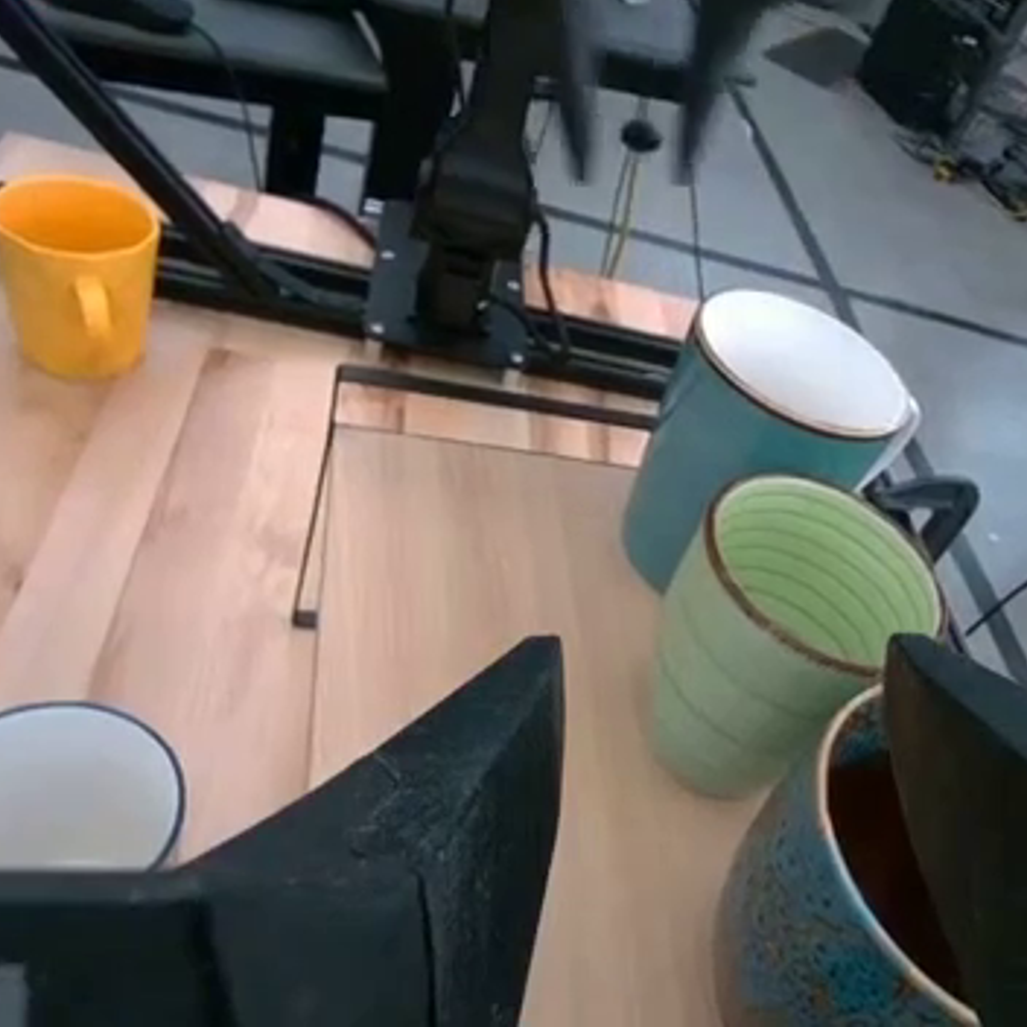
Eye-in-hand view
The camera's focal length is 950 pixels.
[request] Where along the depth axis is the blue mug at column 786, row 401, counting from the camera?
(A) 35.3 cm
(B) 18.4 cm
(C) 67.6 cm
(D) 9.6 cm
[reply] (A)
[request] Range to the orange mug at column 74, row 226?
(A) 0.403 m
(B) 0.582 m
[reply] (B)
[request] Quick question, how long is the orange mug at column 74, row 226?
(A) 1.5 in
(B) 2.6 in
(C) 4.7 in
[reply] (C)
